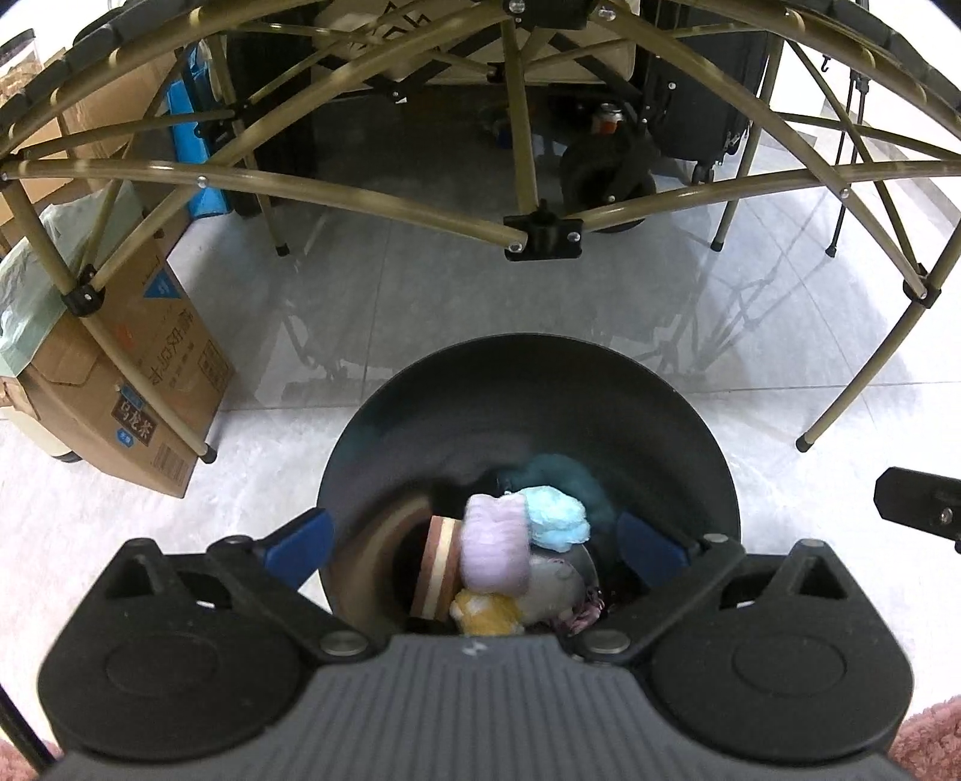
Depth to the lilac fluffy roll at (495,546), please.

That's 374mm.

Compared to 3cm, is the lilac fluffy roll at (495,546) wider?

Yes.

